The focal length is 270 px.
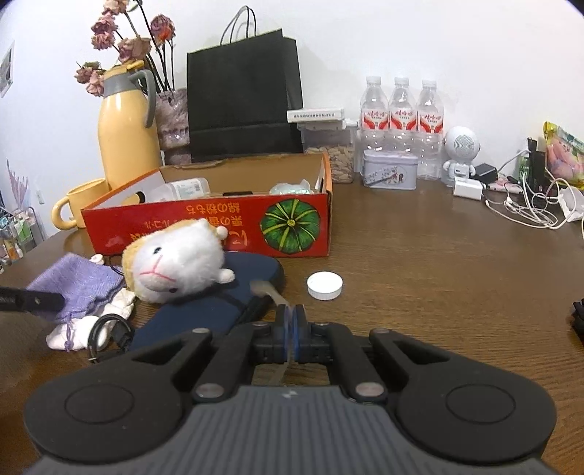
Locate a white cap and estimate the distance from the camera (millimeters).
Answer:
[325,286], 228 millimeters

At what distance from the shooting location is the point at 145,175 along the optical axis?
1.450ft

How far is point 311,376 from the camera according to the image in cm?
16.0

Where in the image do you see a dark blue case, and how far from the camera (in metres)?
(204,314), 0.172 metres

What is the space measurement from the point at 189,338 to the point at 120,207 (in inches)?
10.62

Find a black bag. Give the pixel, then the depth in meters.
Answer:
(245,99), 0.508 meters

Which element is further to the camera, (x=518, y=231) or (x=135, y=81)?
(x=135, y=81)

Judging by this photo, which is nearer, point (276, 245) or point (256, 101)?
point (276, 245)

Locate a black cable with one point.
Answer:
[110, 329]

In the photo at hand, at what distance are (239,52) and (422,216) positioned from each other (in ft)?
1.581

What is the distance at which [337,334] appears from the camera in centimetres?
8.9

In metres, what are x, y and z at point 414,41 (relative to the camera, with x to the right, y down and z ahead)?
(0.276, -0.456, 0.436)

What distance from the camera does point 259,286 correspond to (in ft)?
0.677

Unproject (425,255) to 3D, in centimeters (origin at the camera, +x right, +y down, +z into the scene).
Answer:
(14.9, 1.1, 27.6)

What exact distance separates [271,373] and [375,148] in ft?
1.662

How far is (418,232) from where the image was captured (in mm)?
323

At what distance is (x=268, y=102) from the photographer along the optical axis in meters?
0.495

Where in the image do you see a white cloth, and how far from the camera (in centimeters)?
(120, 305), 20.7 centimeters

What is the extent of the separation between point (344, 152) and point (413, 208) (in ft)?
0.592

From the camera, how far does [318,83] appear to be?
1.807 ft

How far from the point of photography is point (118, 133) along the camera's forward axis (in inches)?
17.34

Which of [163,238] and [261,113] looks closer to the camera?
[163,238]
